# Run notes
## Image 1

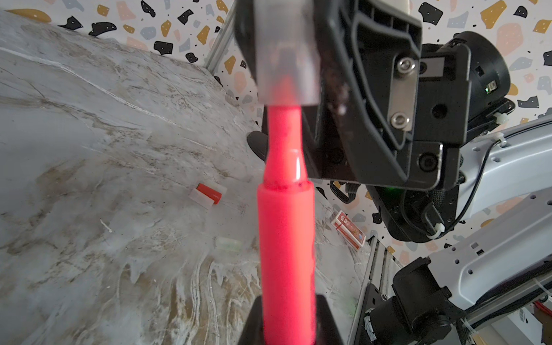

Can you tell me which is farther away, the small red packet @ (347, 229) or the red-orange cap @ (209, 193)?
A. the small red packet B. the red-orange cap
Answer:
A.
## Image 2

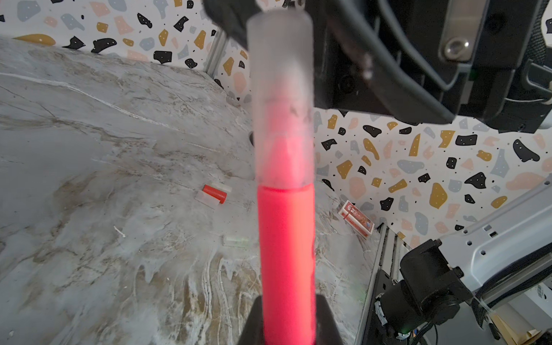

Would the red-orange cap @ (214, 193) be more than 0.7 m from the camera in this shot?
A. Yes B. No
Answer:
B.
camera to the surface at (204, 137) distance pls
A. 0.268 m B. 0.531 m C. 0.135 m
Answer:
B.
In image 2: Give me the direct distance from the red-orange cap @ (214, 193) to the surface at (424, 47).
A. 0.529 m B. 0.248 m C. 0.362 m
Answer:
C.
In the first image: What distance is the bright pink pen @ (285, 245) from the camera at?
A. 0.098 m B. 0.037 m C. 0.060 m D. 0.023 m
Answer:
C.
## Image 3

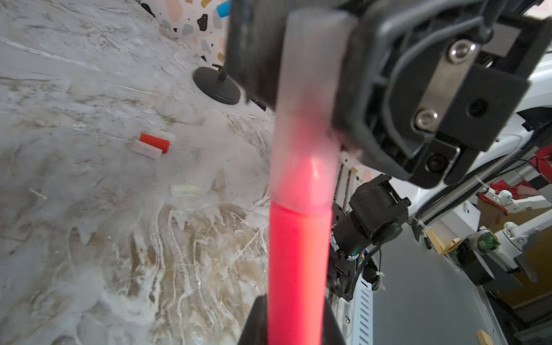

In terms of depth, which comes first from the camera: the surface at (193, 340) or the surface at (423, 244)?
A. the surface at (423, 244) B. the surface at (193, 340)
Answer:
B.
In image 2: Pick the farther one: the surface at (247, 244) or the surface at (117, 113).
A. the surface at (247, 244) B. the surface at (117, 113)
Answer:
B.
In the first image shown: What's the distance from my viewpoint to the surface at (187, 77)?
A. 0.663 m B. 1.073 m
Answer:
A.
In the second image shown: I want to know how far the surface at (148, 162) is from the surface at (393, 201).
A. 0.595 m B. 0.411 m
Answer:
A.
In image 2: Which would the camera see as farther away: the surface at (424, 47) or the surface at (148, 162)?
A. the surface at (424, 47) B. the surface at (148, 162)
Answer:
B.
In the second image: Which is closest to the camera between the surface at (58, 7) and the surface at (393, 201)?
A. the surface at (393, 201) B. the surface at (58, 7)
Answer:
B.
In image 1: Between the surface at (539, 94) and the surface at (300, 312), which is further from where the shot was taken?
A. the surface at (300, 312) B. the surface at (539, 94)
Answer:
B.
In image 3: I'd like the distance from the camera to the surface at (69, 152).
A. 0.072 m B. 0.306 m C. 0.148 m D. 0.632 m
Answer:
B.
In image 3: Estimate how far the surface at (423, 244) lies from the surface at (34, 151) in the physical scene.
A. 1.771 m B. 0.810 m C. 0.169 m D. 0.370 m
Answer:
B.
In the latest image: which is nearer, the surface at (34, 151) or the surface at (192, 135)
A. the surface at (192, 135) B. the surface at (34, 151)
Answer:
B.
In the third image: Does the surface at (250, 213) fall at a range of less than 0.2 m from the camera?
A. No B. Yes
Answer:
A.
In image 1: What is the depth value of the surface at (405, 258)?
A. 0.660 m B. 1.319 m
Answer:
A.
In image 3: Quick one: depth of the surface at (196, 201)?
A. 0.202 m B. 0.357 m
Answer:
B.
